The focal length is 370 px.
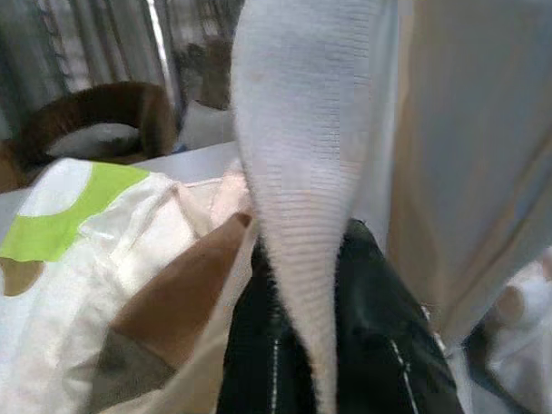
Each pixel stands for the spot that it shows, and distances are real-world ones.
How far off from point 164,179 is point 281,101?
0.309 m

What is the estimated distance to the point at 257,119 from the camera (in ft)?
0.215

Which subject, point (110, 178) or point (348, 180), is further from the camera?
point (110, 178)

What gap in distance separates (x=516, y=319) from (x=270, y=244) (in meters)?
0.179

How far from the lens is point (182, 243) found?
28.2cm

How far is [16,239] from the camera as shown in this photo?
26.2 centimetres

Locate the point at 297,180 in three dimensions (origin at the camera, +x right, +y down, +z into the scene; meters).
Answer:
(0.004, -0.005, 0.063)

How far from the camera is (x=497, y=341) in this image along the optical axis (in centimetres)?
19.0

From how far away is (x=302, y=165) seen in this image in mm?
65

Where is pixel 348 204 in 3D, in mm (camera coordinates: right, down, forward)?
(13, 0, 67)

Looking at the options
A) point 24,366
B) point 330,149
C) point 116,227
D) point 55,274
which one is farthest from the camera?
point 116,227

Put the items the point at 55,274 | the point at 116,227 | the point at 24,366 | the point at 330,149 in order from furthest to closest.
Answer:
1. the point at 116,227
2. the point at 55,274
3. the point at 24,366
4. the point at 330,149

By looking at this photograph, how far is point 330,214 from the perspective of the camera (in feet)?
0.210

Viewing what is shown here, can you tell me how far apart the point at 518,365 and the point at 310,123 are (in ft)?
0.602

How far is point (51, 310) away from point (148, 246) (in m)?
0.082

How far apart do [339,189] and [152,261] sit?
21.5 cm

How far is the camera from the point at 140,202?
326mm

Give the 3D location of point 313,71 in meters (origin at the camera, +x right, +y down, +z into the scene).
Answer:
(0.007, -0.025, 0.068)

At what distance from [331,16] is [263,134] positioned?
0.086 ft

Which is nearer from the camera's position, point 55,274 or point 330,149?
point 330,149

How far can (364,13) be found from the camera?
70mm

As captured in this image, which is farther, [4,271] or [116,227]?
[116,227]

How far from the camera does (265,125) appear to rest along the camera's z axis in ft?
0.214
